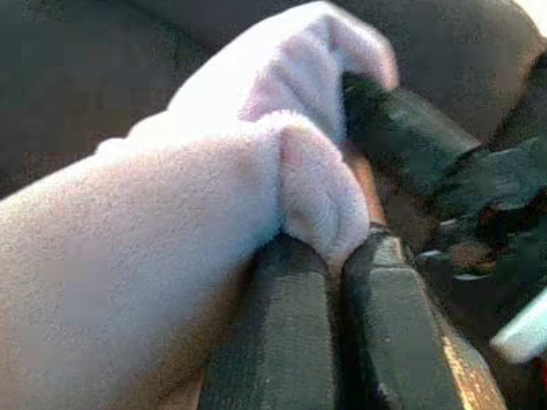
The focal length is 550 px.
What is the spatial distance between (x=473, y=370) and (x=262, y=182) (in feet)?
0.131

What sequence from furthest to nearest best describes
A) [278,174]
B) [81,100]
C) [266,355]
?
1. [81,100]
2. [278,174]
3. [266,355]

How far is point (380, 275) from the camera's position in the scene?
0.246 ft

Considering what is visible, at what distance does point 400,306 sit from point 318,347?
0.042ft

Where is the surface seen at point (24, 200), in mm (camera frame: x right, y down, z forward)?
(-35, -1, 78)

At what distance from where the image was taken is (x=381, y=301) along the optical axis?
2.74 inches

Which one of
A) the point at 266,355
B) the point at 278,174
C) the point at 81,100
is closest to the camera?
the point at 266,355

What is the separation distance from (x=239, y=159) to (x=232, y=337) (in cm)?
2.8

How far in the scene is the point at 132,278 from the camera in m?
0.076

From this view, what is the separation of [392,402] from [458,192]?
11.8cm

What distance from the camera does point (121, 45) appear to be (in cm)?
51.4

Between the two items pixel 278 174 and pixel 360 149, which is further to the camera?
pixel 360 149

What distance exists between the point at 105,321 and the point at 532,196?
0.123 meters

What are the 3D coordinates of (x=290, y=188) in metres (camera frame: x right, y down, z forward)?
(0.003, -0.003, 0.085)

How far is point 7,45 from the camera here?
479 millimetres

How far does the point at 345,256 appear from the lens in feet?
0.279

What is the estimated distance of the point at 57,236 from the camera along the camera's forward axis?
0.075 m

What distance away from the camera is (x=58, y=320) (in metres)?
0.073

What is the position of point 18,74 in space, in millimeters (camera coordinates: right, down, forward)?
(-226, -115, 486)

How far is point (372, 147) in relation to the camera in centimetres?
18.5

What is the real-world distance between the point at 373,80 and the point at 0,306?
0.145 metres

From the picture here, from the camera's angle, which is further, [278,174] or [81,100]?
[81,100]

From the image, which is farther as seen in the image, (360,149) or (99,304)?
(360,149)
